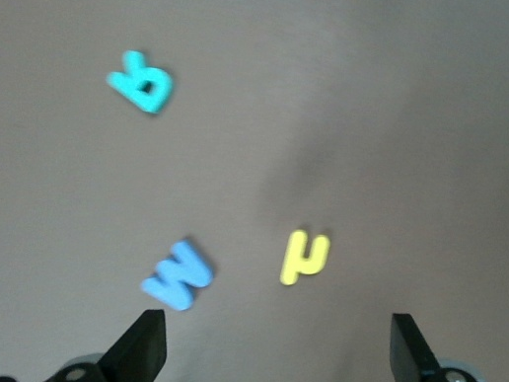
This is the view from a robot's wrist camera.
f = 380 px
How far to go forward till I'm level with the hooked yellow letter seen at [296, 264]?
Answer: About 73 mm along the axis.
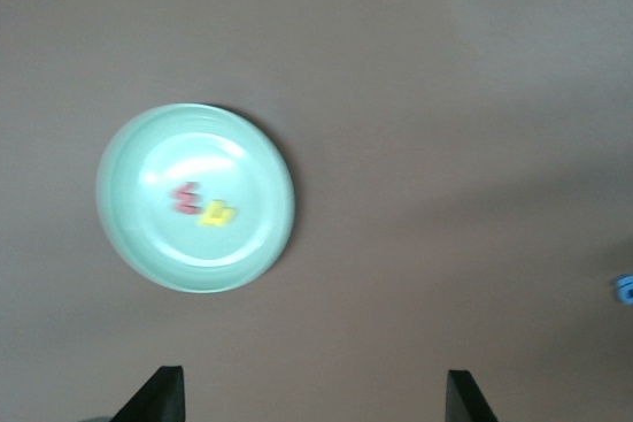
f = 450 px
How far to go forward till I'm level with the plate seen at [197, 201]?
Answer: About 323 mm along the axis.
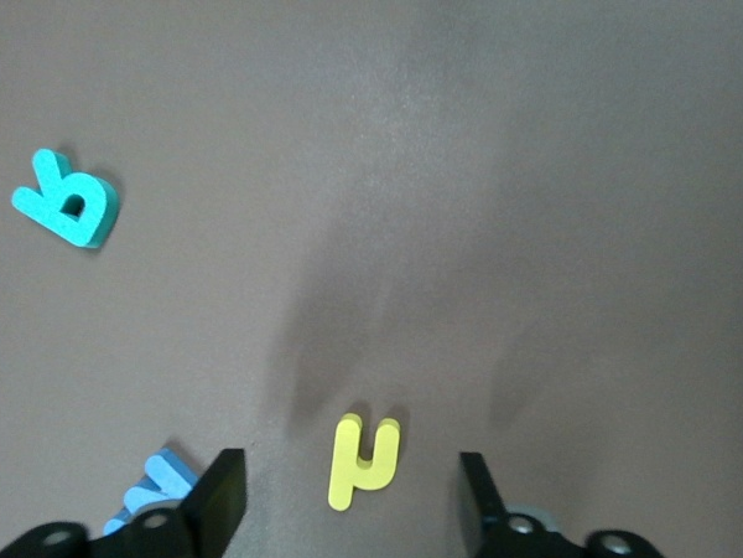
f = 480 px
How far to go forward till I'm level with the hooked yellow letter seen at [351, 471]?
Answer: About 9 mm along the axis.
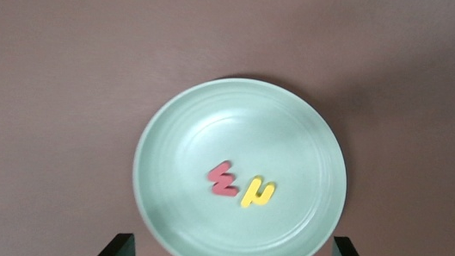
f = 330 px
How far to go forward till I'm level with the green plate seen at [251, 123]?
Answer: About 157 mm along the axis.
